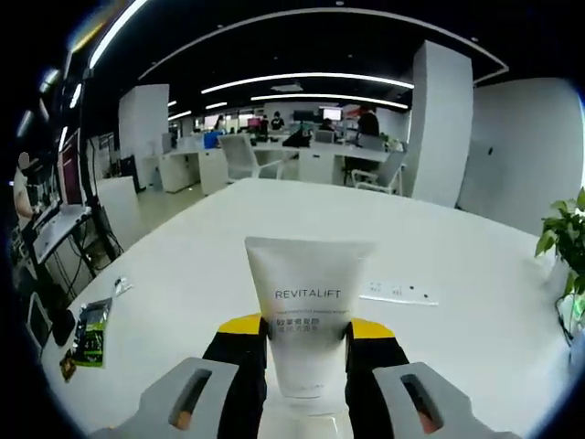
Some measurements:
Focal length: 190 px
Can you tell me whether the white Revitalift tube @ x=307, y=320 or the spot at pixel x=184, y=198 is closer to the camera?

the white Revitalift tube @ x=307, y=320

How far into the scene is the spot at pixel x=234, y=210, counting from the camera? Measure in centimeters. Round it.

about 58 centimeters

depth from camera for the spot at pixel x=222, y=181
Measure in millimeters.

about 2366 millimeters

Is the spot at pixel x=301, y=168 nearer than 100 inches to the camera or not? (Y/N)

Y

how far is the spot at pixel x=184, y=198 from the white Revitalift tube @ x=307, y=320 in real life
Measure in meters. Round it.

about 3.13 meters

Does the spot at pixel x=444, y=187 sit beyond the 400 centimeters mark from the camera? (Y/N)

N

